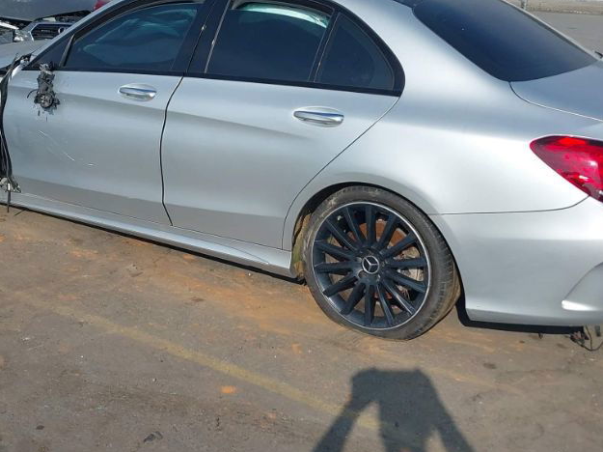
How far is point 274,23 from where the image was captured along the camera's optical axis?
4292 millimetres

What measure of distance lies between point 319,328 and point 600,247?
1476 mm

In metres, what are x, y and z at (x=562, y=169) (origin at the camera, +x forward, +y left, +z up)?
(3.43, -1.07, 0.23)

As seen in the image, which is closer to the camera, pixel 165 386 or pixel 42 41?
pixel 165 386

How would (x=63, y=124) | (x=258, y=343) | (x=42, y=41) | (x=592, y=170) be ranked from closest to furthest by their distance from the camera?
(x=592, y=170) → (x=258, y=343) → (x=63, y=124) → (x=42, y=41)

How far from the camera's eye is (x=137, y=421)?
344cm

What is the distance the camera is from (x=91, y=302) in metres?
4.49

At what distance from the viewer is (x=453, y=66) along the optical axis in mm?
3781

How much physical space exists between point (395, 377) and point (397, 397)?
171 millimetres

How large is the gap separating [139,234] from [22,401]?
1440 millimetres

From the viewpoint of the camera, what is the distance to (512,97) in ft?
12.0

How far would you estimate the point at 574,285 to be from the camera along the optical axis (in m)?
3.50

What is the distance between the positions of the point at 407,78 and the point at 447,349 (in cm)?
132

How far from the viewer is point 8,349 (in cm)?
398

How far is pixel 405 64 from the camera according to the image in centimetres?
385

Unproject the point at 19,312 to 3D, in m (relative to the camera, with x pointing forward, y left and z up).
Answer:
(4.37, 1.51, -0.46)

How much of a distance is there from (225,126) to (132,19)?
1077mm

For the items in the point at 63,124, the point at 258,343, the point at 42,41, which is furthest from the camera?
the point at 42,41

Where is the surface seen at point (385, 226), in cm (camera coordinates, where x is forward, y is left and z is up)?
(391, -39, 0)

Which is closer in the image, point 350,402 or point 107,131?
point 350,402

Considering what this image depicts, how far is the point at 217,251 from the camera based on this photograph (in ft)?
14.7

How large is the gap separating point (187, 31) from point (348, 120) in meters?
1.22
